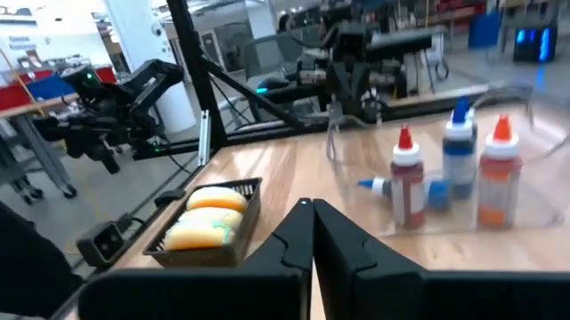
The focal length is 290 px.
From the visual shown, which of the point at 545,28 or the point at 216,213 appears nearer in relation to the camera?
the point at 216,213

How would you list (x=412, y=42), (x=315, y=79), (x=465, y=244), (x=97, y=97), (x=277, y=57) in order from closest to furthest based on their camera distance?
(x=465, y=244) → (x=315, y=79) → (x=97, y=97) → (x=412, y=42) → (x=277, y=57)

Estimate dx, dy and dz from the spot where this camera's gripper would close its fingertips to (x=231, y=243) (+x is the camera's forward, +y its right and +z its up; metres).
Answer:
(0.209, -0.071, -0.072)

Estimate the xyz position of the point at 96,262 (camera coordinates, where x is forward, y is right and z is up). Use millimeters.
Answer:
(391, -257, -138)

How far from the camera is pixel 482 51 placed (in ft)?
16.937

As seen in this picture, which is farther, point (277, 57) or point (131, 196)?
point (131, 196)

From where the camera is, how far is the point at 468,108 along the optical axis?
0.368 m

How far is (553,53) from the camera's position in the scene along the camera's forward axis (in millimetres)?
3773

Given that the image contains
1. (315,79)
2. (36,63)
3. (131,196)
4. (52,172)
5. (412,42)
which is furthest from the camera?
(36,63)

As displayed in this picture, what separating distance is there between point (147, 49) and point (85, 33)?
88.5 cm

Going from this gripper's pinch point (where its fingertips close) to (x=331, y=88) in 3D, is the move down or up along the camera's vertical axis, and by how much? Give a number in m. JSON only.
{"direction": "up", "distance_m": 0.147}

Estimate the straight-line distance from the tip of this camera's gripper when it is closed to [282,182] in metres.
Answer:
0.423

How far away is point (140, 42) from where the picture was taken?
12.429ft

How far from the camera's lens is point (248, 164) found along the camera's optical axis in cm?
64.8

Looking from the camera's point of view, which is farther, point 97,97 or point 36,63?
point 36,63

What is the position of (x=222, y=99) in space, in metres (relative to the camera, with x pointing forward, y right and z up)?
(0.767, -0.169, 0.165)

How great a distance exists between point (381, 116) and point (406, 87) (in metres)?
0.924

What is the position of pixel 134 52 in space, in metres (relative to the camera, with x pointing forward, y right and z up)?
(3.781, -1.995, 1.425)

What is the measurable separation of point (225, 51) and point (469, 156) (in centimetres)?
469.0

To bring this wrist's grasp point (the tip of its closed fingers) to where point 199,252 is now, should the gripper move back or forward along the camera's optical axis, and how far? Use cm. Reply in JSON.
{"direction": "forward", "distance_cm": 19.8}

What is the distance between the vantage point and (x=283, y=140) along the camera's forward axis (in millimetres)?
735

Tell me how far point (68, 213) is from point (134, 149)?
217.5 centimetres

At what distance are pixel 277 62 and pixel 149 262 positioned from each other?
5.484 ft

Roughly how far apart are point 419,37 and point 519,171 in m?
0.917

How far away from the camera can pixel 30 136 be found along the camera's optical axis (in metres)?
2.767

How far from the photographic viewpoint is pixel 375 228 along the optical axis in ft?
1.187

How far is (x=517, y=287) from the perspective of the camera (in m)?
0.035
